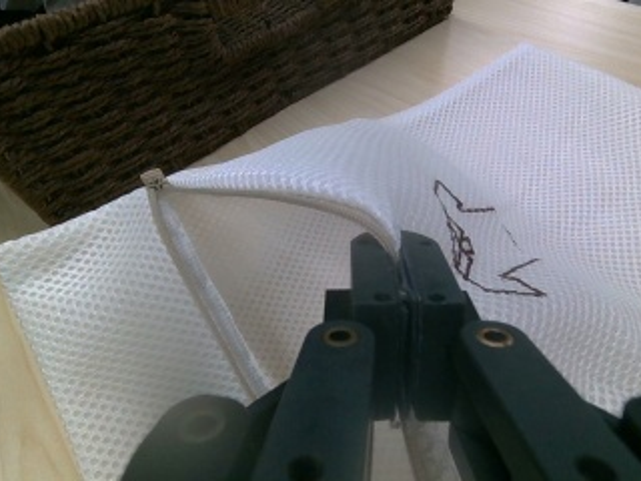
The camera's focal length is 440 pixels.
- the dark line marking at (473, 245) or the spot at (263, 261) nearer to camera
Answer in JSON.
- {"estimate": "spot at (263, 261)"}
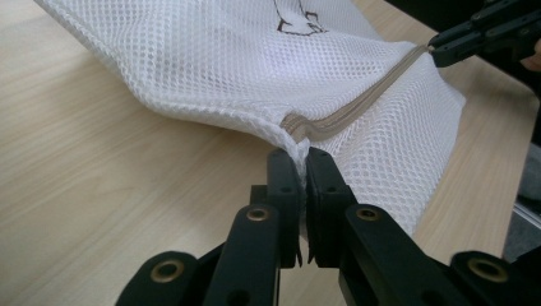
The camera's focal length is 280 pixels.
- the spot at (448, 222) or the spot at (45, 160) nearer to camera
Answer in JSON.
- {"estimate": "spot at (45, 160)"}
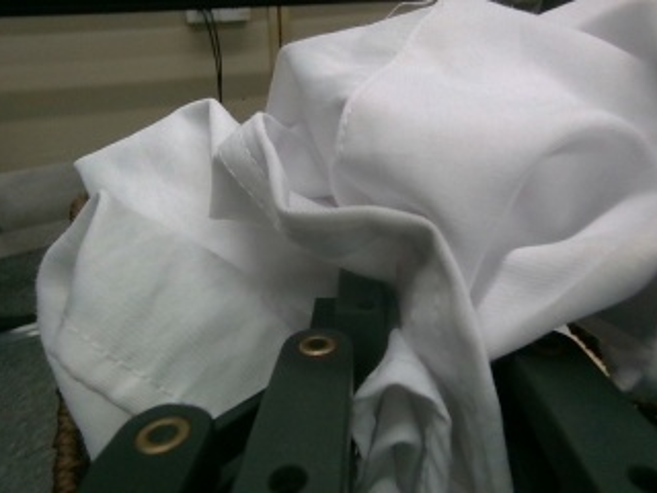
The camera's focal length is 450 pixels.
- the spot at (155, 103) or the white cloth at (501, 175) nearer to camera
Answer in JSON.
- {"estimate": "white cloth at (501, 175)"}
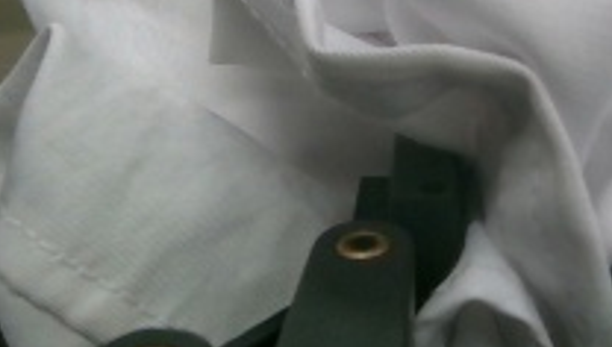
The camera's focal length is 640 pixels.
- the spot at (395, 263) or the spot at (101, 192) nearer to camera
Answer in JSON.
- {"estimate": "spot at (395, 263)"}
